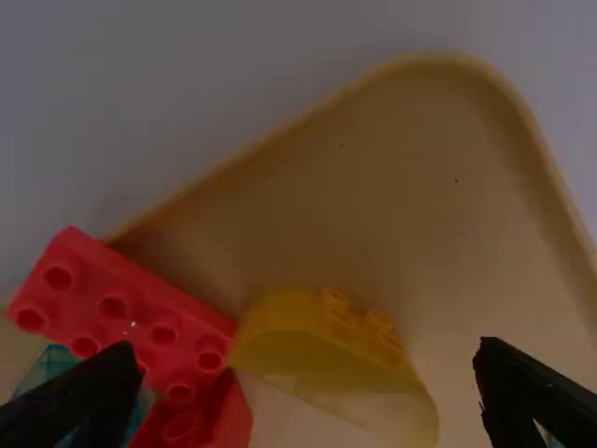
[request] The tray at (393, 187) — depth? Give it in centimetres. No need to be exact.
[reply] 12 centimetres
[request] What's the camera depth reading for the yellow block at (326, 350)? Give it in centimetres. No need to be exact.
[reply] 10 centimetres
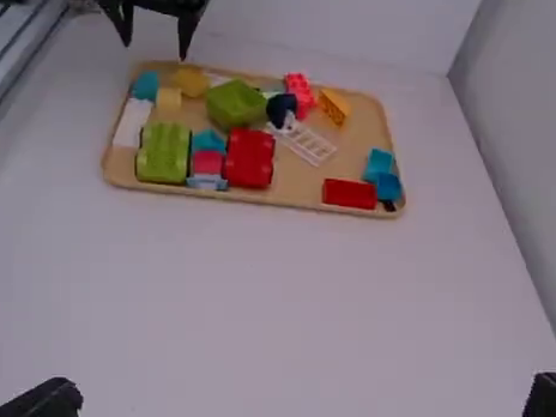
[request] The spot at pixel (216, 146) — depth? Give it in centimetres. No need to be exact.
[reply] 58 centimetres
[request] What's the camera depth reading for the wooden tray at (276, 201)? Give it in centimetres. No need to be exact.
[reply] 57 centimetres
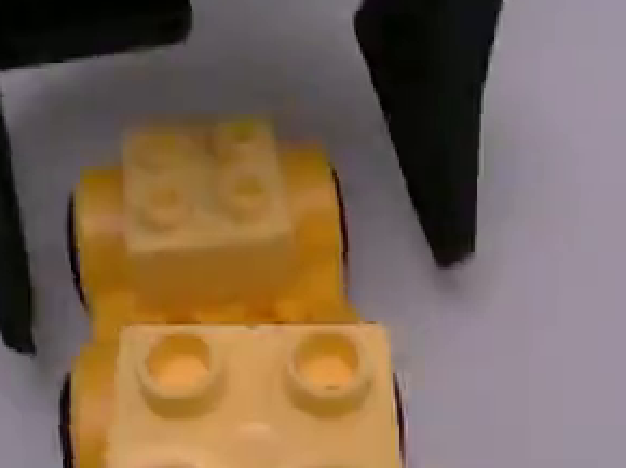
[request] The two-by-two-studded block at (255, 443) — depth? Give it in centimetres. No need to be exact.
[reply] 9 centimetres
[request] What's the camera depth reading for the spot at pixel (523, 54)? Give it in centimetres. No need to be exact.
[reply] 26 centimetres
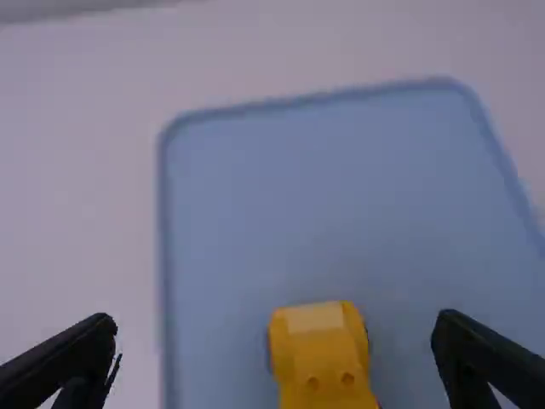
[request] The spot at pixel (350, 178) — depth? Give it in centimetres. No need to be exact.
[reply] 27 centimetres
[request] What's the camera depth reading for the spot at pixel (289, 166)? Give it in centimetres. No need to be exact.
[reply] 28 centimetres
